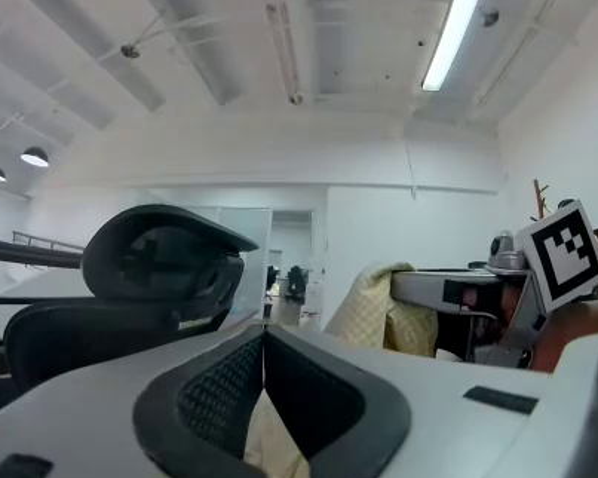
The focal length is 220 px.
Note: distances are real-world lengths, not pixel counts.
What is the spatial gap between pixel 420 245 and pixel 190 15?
3.745 meters

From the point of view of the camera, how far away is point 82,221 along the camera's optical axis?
3.233 metres

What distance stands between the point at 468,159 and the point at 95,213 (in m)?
6.177

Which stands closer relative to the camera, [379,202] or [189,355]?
[189,355]

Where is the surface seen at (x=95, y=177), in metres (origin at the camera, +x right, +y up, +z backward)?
(-3.962, 1.138, -3.203)

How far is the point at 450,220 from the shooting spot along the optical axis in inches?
100.36

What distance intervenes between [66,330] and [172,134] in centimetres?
395.7

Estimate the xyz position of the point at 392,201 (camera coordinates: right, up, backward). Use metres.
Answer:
(1.145, 0.441, -2.663)

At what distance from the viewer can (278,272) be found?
4.592 metres

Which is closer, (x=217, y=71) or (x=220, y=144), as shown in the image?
(x=217, y=71)

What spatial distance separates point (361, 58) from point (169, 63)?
2514 millimetres

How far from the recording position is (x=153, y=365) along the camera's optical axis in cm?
6.6

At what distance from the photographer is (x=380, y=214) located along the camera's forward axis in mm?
2672

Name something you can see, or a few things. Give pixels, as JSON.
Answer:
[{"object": "pale strip", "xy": [278, 474]}]

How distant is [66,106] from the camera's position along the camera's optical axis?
7.319ft

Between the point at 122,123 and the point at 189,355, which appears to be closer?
the point at 189,355

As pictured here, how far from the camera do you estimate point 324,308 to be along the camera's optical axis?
8.894ft

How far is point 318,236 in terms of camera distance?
11.983 ft
